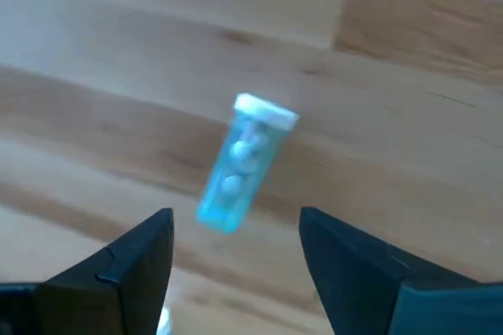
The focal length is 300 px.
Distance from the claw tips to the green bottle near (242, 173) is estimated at 48 mm.
